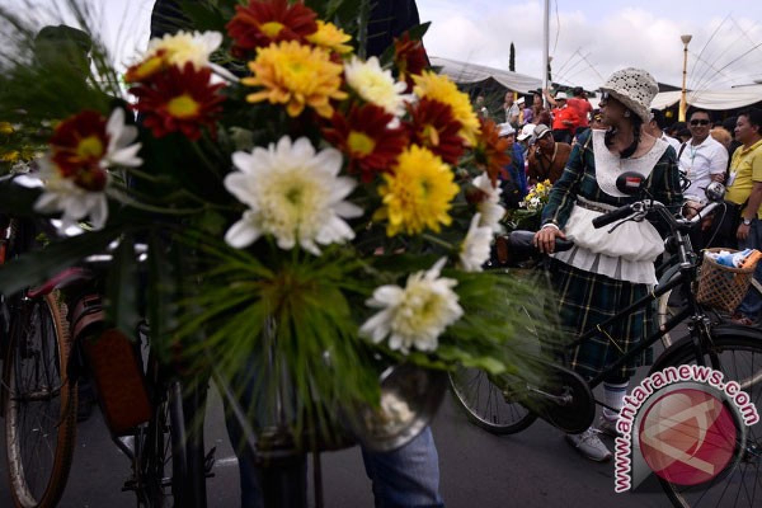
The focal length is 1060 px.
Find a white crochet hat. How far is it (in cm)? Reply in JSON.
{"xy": [633, 90], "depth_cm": 427.2}
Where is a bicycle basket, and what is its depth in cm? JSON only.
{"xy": [722, 283], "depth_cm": 384.0}
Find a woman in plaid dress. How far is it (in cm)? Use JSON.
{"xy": [602, 251], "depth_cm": 437.0}
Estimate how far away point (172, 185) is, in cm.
241.6
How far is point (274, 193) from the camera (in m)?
2.355
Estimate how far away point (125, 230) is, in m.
2.471
